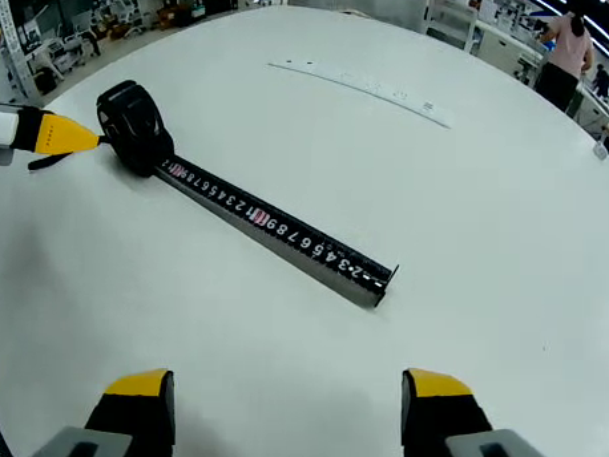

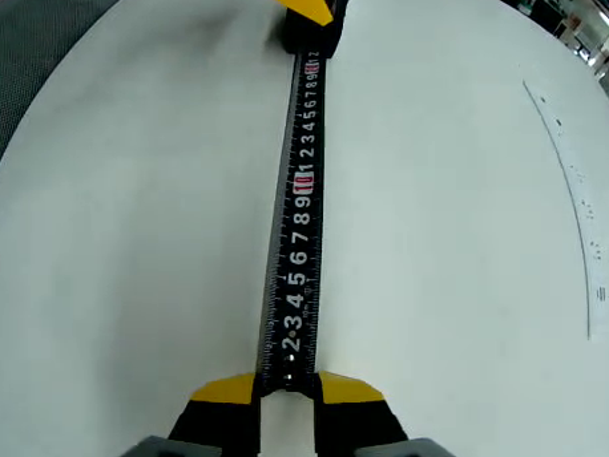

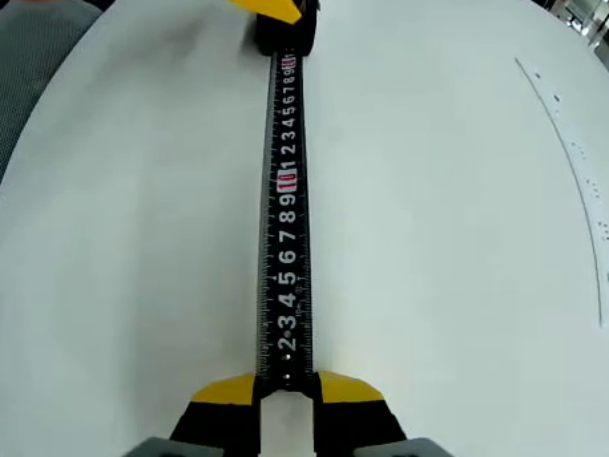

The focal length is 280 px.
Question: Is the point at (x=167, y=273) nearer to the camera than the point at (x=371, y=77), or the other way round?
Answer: point at (x=167, y=273)

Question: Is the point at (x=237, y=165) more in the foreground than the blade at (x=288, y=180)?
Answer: no

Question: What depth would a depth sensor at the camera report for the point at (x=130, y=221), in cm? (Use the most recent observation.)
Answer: 15.0

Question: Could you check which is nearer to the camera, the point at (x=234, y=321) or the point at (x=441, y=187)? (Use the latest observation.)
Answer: point at (x=234, y=321)

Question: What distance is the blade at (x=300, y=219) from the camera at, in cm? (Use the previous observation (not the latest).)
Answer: 13.5

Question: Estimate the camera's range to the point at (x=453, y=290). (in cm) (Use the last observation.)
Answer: 14.0

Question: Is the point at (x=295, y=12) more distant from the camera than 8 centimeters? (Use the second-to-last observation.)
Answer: yes

